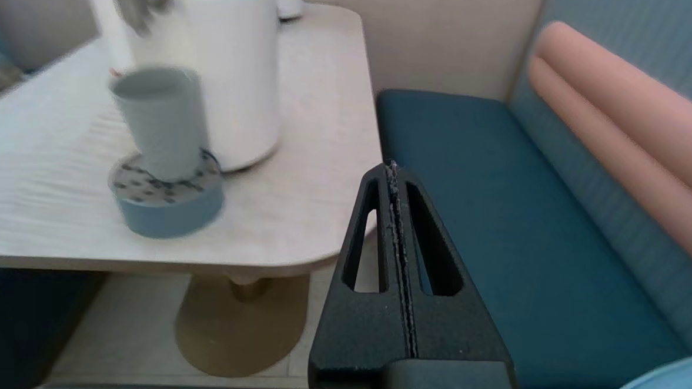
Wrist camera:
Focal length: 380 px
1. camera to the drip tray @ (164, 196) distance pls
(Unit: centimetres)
about 42.5cm
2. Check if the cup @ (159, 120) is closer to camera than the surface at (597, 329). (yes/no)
yes
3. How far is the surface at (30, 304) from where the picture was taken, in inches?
about 35.4in
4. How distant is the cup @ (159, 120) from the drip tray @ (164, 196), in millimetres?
about 86mm
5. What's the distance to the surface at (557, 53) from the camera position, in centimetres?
about 114.6cm
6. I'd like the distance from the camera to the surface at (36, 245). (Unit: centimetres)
about 41.8cm
